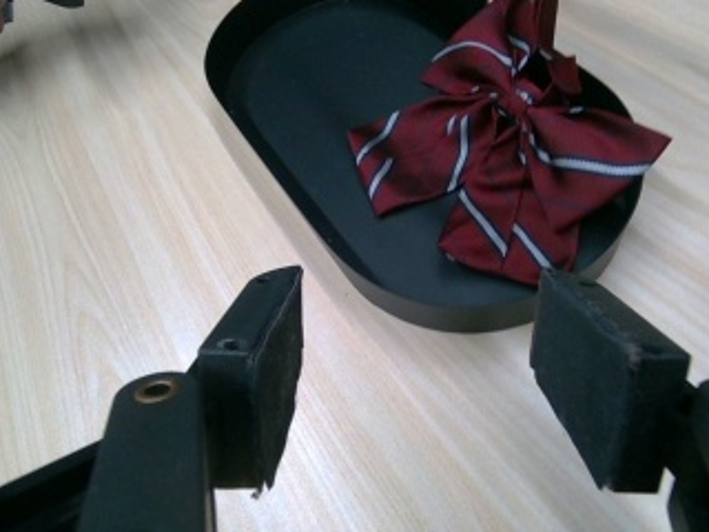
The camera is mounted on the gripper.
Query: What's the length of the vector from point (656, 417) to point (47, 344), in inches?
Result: 11.4
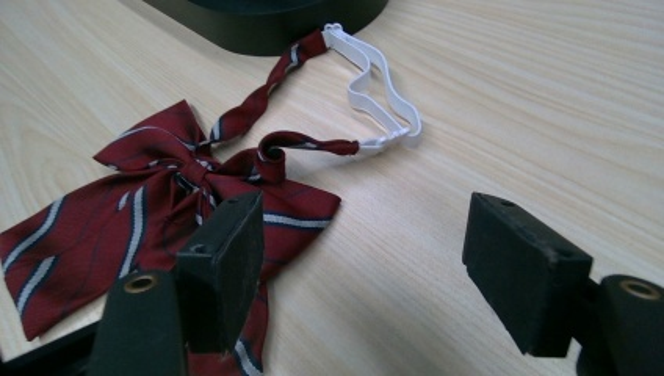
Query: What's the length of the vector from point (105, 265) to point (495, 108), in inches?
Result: 8.0
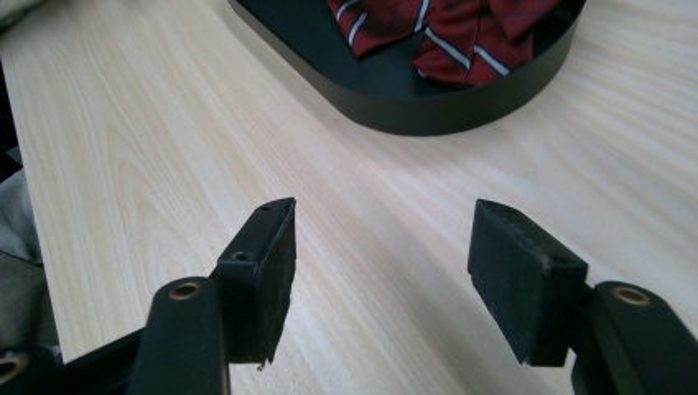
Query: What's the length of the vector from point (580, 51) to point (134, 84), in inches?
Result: 12.0
